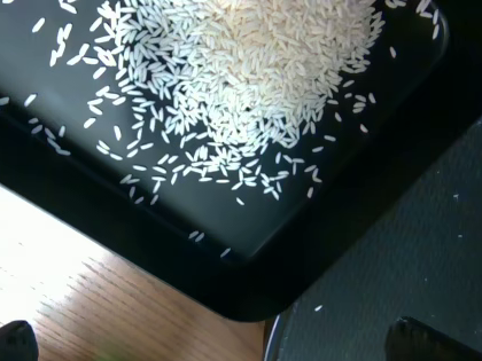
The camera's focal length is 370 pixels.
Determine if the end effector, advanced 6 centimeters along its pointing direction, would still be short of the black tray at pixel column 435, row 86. Yes.
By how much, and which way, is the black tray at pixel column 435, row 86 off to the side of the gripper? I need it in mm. 112 millimeters to the right, approximately.
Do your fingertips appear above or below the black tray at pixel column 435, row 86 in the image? In the image, the fingertips are below the black tray at pixel column 435, row 86.
